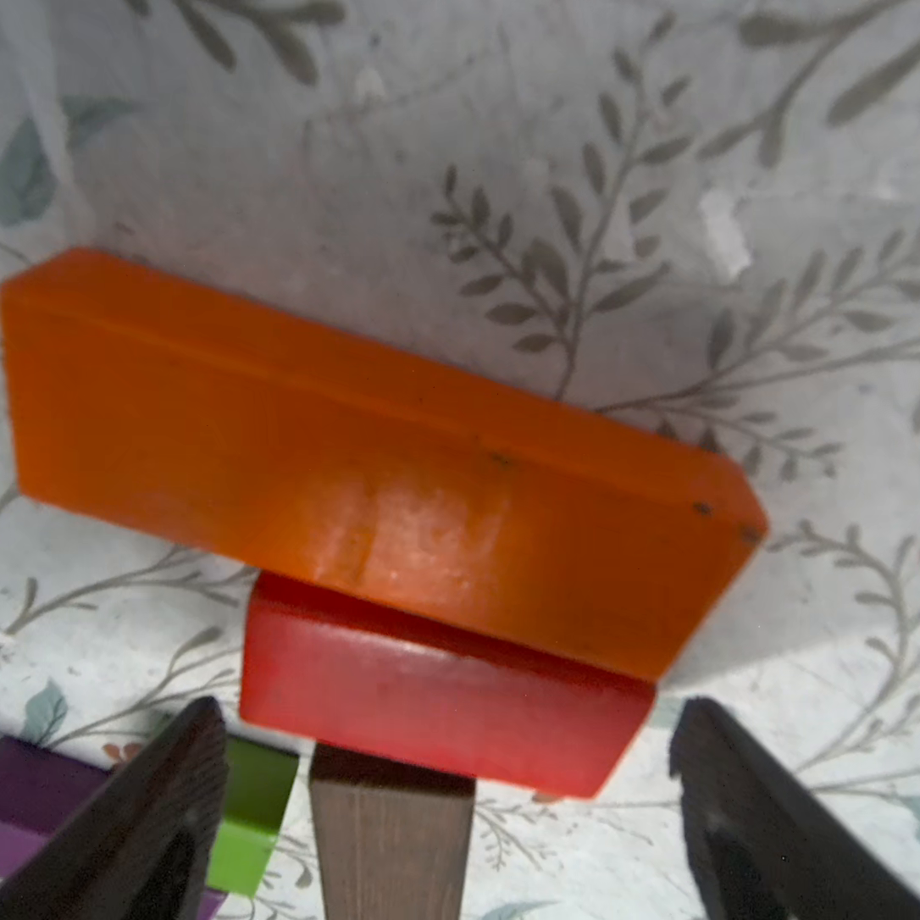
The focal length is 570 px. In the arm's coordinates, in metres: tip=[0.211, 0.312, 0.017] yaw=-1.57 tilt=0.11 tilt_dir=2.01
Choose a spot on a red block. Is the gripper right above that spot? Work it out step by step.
Red block: at (435, 695)
Going straight down, the gripper lands at: (464, 727)
Offset right in the picture ~ -0.004 m
Offset up in the picture ~ 0.013 m
Picture right, in the arm's axes = (cos(yaw), sin(yaw)) = (cos(-1.57), sin(-1.57)) = (0.001, -1.000)
Picture up, in the arm's axes = (-sin(yaw), cos(yaw)) = (1.000, 0.001)
Move = offset right * picture right + offset up * picture up = -0.004 * (0.001, -1.000) + 0.013 * (1.000, 0.001) = (0.013, 0.004) m
Target = tip + move = (0.211, 0.312) + (0.013, 0.004) = (0.224, 0.316) m
Distance to move = sqrt(0.013**2 + 0.004**2) = 0.014 m
Lined up (within 0.02 m)? 0.014 < 0.02, so yes
